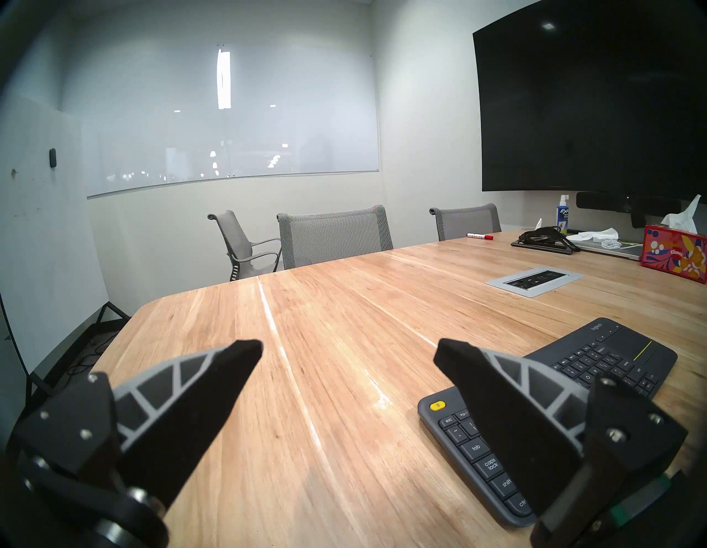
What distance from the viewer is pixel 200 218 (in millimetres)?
2317

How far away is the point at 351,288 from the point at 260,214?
2.12m

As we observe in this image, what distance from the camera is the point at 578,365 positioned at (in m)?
0.26

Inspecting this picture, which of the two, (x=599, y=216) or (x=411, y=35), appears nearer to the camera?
(x=599, y=216)

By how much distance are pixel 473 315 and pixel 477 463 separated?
0.31 meters

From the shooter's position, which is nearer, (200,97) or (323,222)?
(323,222)

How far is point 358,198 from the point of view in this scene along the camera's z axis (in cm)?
281.2

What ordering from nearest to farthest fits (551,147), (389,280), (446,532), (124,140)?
(446,532), (389,280), (551,147), (124,140)

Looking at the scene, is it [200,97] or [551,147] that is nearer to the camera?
[551,147]

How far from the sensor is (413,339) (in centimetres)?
39.7

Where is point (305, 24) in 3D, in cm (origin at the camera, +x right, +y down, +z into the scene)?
(-44.1, -240.8, 223.7)

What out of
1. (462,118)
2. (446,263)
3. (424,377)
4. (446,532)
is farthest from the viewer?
(462,118)

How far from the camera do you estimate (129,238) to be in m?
2.12

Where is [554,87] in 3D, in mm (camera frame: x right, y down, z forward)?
(939, -855, 1016)

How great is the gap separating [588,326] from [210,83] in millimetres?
2933

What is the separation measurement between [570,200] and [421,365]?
4.551ft

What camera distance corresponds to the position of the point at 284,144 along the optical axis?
2.44 m

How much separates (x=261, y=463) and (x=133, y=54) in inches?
125.68

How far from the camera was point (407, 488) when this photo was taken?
184 mm

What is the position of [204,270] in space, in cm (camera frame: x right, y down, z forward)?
(-136.9, -1.6, 241.8)

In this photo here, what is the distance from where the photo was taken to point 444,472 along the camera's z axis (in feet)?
0.63

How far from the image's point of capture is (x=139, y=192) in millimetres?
2076

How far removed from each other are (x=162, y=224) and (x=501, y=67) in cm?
274.2
